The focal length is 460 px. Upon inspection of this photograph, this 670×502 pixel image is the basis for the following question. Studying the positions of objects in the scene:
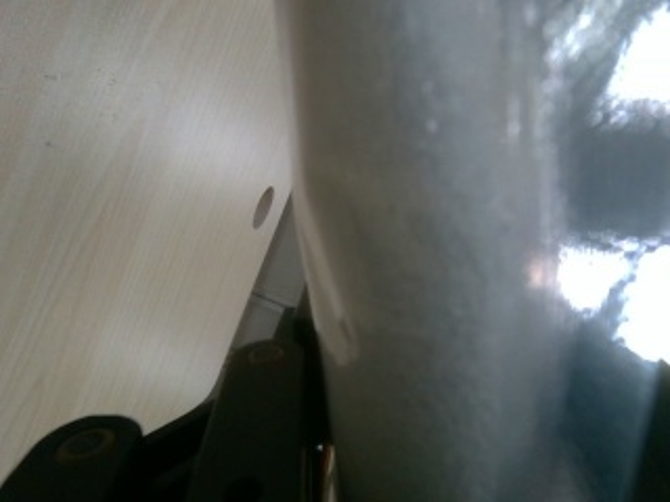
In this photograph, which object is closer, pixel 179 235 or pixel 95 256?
pixel 95 256

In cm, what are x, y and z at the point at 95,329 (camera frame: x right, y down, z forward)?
(-14.6, 4.8, 29.3)

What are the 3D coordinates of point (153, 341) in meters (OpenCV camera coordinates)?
(-0.147, 0.075, 0.387)

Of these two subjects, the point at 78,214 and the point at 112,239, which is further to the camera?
the point at 112,239

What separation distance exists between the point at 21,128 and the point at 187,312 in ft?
0.894

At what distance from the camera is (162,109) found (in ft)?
0.877

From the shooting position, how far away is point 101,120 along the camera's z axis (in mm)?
224

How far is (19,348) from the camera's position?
235mm

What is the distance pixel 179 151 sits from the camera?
0.303 meters

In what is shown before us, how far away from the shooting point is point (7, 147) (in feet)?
0.597

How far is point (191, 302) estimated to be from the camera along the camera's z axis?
434 millimetres

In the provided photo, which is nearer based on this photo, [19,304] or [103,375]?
[19,304]

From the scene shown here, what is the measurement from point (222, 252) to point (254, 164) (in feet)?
0.302

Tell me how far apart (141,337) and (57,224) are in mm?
158

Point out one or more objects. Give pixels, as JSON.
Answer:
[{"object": "bag", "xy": [436, 252]}]

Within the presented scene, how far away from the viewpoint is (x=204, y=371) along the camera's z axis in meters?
0.569

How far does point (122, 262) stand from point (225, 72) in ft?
0.470

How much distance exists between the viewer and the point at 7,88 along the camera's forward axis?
0.172 meters
